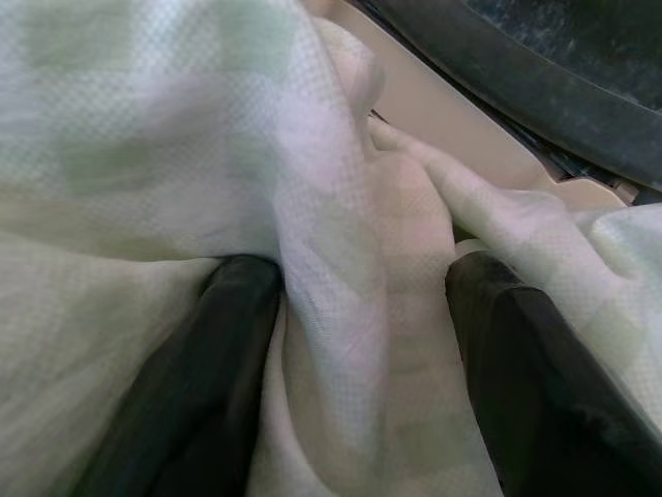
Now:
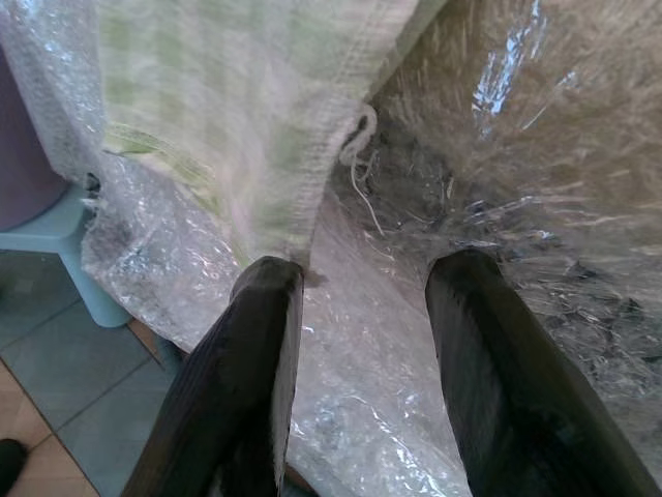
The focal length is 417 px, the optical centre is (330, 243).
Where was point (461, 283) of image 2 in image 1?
on the gripper
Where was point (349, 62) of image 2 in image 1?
moved
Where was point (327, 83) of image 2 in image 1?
moved
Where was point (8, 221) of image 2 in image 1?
out of view
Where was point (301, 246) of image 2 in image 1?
moved
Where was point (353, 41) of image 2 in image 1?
moved
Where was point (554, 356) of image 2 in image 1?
on the gripper
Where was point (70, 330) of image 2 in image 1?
out of view
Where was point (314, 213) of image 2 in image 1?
moved
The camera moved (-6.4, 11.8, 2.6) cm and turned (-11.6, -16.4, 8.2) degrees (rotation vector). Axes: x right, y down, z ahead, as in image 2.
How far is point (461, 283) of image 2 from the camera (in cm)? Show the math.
In image 1: it moves with the camera, so can't triangulate
Estimated depth ≈ 7.7 cm
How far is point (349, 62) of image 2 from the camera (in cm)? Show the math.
In image 1: it moved, so can't triangulate
Estimated depth ≈ 6.7 cm
